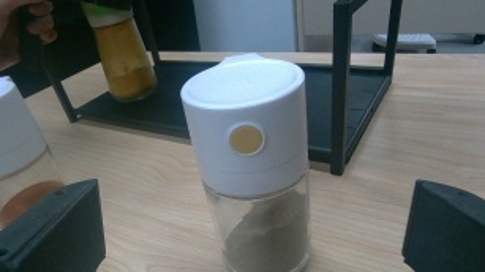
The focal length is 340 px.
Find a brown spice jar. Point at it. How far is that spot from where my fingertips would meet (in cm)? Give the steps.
Where the fingertips would meet: pixel (249, 197), depth ≈ 11.2 cm
Brown spice jar: pixel (255, 166), depth ≈ 15.7 cm
Forward = object depth − fingertip depth = 15.7 − 11.2 = 4.5 cm
Right of the fingertips ≈ 0.6 cm
Down from the fingertips ≈ -1.1 cm
Total distance = √(forward² + right² + down²) = √(4.5² + 0.6² + (-1.1)²) = 4.7 cm
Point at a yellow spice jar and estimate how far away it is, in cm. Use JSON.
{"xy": [124, 56], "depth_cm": 43.1}
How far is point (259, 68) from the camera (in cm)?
17.1
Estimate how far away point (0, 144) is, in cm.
21.7
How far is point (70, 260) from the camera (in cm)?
7.7
